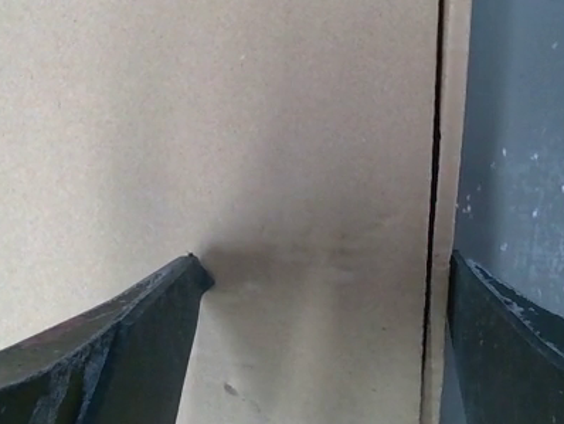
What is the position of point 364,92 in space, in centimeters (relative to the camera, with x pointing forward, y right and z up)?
(14.1, 2.1, 3.1)

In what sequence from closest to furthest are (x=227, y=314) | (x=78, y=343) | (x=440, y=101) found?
1. (x=78, y=343)
2. (x=440, y=101)
3. (x=227, y=314)

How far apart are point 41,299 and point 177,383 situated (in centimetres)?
7.0

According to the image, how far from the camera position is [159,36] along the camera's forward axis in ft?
0.519

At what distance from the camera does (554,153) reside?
0.590 feet

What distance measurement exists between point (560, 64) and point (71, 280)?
0.172 metres

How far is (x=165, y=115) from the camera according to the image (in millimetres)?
159

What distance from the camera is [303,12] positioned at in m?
0.144

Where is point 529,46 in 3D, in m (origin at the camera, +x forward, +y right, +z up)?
(0.180, 0.084, 0.056)

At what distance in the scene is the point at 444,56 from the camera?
0.135 metres

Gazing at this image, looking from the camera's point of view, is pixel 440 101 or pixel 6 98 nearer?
pixel 440 101

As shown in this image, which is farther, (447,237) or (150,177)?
(150,177)

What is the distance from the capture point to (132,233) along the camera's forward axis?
0.166 meters

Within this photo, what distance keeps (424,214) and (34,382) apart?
0.098 meters

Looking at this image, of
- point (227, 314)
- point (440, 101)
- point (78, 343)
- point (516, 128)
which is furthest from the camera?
point (516, 128)

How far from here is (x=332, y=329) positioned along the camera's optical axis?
0.149 m

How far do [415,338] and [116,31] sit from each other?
119mm

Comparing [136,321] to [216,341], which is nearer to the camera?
[136,321]

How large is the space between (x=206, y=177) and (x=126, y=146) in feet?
0.087

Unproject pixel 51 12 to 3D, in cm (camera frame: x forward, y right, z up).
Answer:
(16.9, -6.8, 6.0)

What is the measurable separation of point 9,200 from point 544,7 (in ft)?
0.607

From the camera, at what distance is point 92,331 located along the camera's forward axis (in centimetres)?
9.6

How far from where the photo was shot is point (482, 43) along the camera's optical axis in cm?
18.5
